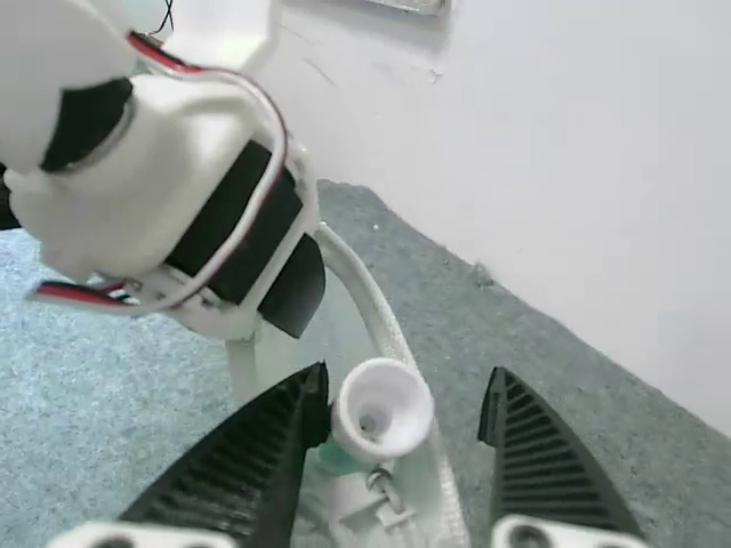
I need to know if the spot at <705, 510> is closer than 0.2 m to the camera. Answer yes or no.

No

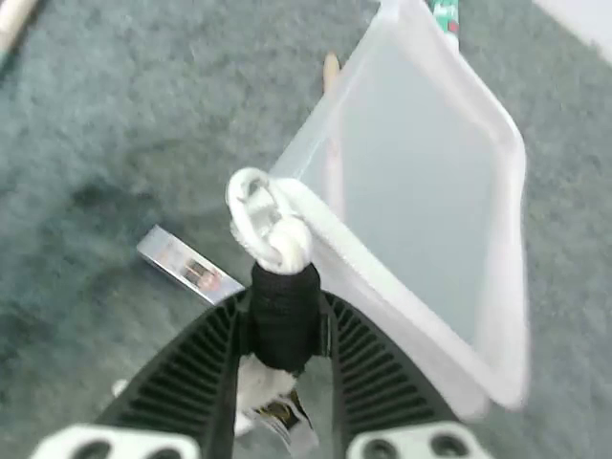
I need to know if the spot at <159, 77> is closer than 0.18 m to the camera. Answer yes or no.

No

